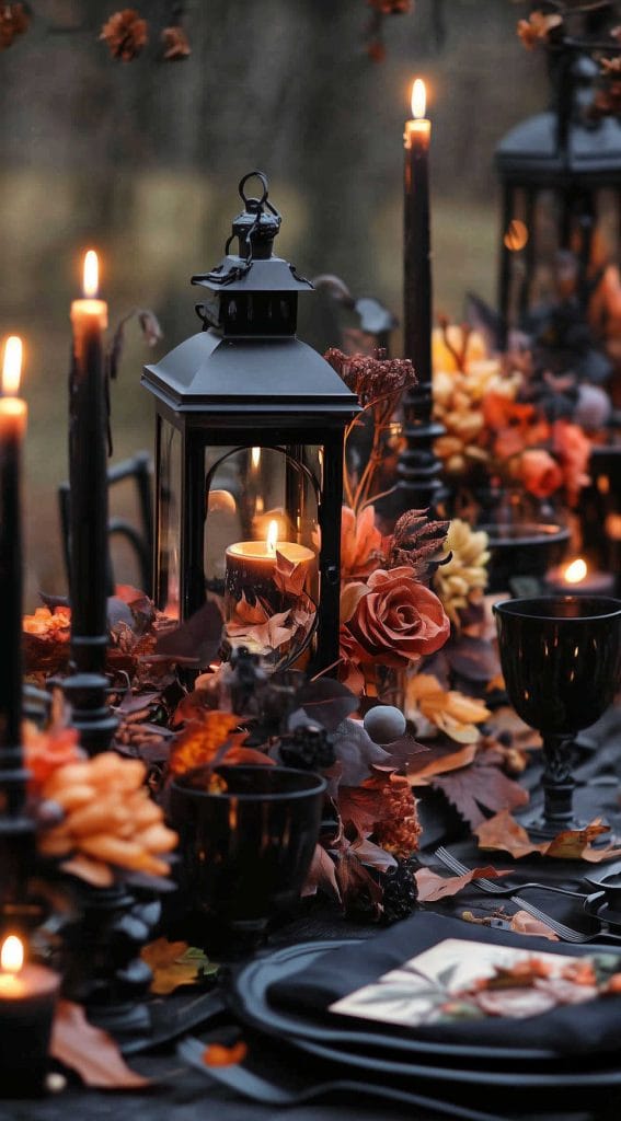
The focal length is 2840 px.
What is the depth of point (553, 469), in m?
2.602
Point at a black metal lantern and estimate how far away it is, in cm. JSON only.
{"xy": [250, 458], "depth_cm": 181.3}
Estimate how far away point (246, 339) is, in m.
1.815
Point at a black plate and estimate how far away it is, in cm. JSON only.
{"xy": [322, 1033], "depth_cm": 153.7}
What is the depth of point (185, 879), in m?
1.650
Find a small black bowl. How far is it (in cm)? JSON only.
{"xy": [246, 840], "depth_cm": 161.2}
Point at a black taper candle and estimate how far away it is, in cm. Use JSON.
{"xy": [90, 519], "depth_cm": 160.5}
